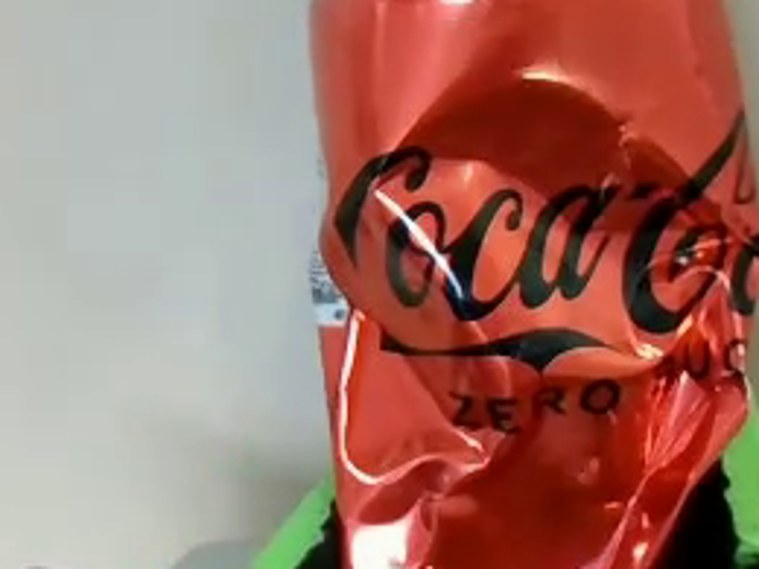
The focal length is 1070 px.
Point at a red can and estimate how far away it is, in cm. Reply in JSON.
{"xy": [538, 272], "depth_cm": 10.1}
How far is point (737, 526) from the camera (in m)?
0.098
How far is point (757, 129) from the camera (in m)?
0.150
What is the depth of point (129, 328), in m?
0.172
